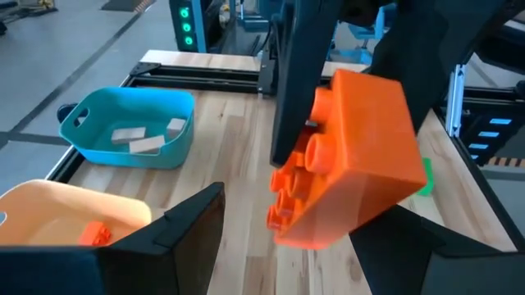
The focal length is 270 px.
The alignment correction needed for the red-orange studded plastic block at x=353, y=170 in the tool frame is 10 millimetres to the right and 30 millimetres up.
For the fingers to line up with the orange bin at x=55, y=214, the hand should shift 324 millimetres to the left.
Along where the gripper points, the separation between its tips and the orange bin at x=55, y=214 is 239 millimetres.
